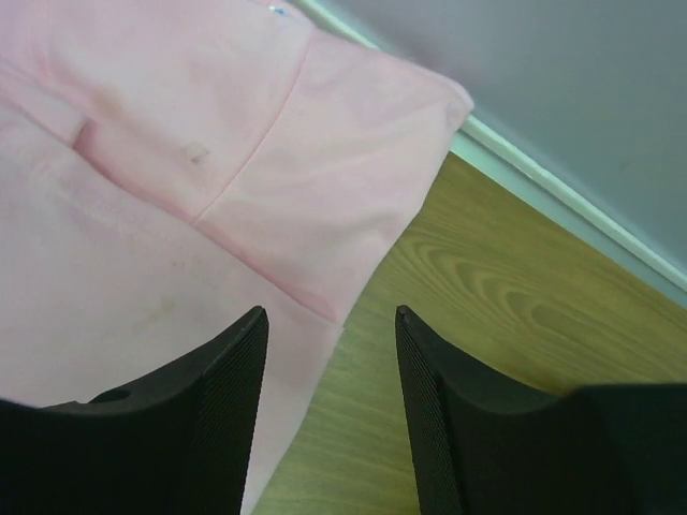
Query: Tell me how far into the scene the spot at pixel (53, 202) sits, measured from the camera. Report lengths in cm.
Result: 16.3cm
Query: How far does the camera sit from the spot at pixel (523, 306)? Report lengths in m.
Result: 0.269m
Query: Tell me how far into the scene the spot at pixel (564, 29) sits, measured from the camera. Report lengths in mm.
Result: 175mm
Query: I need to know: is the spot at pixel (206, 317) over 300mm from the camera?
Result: no
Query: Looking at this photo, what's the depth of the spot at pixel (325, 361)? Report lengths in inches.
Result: 8.7in
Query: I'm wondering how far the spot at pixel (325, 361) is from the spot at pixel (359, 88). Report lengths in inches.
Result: 5.5in
